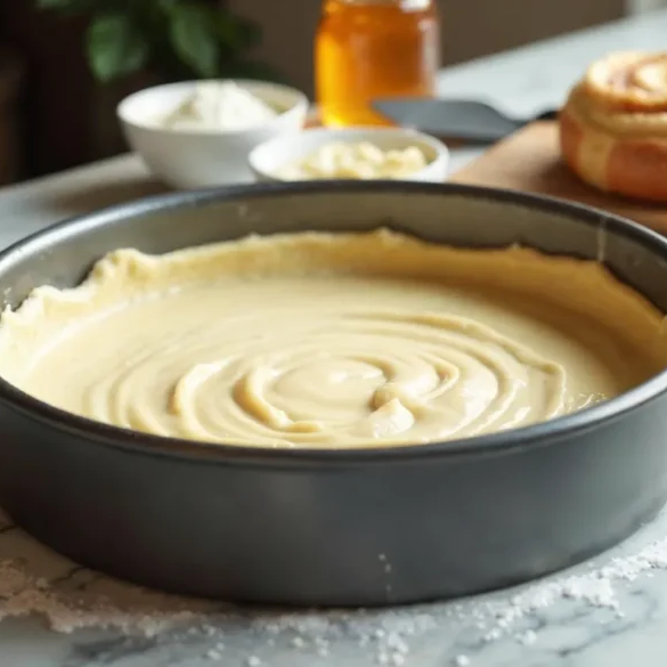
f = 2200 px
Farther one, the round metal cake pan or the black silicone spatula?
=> black silicone spatula
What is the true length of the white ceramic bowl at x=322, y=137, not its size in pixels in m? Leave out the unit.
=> 0.094
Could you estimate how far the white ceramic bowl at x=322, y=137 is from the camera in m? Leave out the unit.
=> 1.063
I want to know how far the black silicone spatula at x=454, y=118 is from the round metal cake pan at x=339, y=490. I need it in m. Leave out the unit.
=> 0.453
